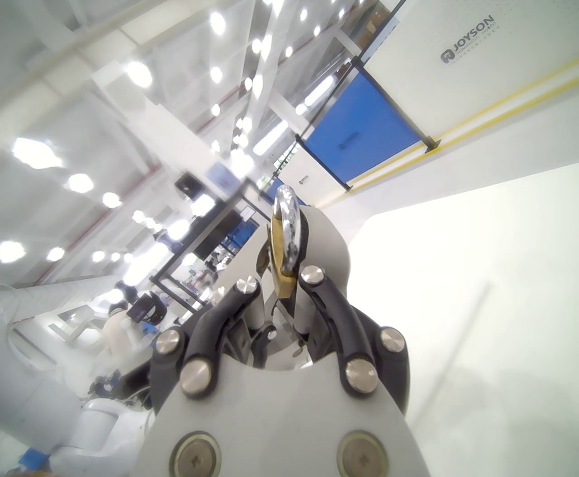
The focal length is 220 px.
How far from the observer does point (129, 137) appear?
384.3 cm

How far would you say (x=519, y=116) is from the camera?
1.36 metres

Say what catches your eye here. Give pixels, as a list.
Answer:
- chrome shackle [288,212]
- lock [283,271]

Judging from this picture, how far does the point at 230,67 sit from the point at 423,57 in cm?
409.8

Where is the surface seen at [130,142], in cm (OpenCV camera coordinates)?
(-301.6, -166.3, 396.5)

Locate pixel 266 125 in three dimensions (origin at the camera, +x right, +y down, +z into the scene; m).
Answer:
(-0.663, -3.015, 6.257)

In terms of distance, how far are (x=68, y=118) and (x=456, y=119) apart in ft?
15.72

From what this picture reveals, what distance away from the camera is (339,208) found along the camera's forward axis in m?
3.32

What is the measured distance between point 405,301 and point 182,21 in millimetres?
4068

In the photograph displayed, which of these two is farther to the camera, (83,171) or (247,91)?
(247,91)

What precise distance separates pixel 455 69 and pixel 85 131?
188.16 inches

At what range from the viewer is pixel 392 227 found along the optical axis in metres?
0.59

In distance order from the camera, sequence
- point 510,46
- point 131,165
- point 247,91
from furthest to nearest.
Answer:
point 247,91 > point 131,165 > point 510,46

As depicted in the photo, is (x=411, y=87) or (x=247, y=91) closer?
(x=411, y=87)

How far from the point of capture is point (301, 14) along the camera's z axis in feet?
14.62

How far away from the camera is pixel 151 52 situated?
118.45 inches

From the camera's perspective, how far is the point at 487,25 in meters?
1.26

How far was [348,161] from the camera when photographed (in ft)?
9.89
